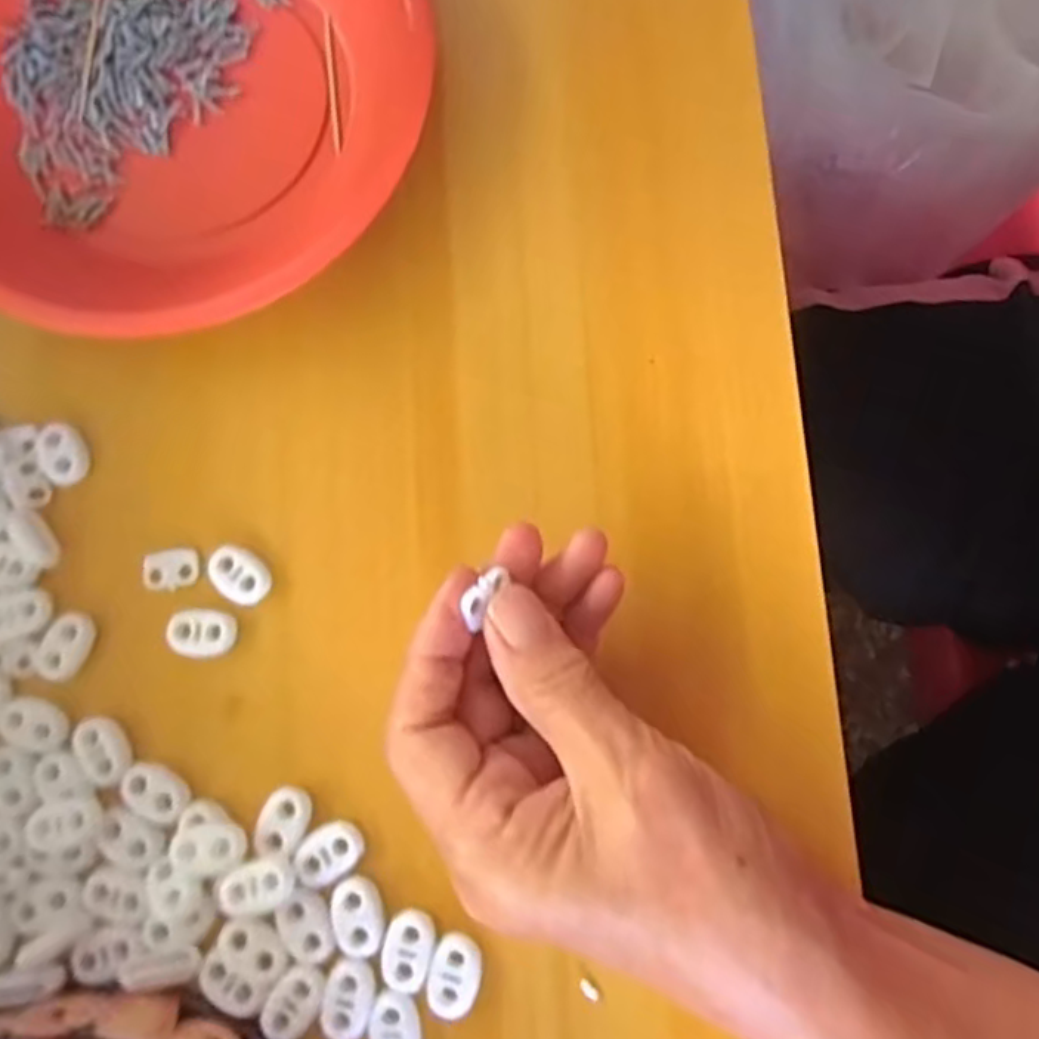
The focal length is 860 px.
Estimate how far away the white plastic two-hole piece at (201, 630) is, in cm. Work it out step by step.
Opposite edges: (164, 634), (238, 634)
Physical size ~ 2.5 cm
Apparent size = 238 - 164 = 74 px
Depth = focal length * physical size / apparent size = 860 * 2.5 / 74 = 29.1 cm
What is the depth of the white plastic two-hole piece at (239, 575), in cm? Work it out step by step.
Opposite edges: (214, 550), (263, 600)
Physical size ~ 2.4 cm
Apparent size = sqrt((263 - 214)**2 + (600 - 550)**2) = 70 px
Depth = focal length * physical size / apparent size = 860 * 2.4 / 70 = 29.5 cm
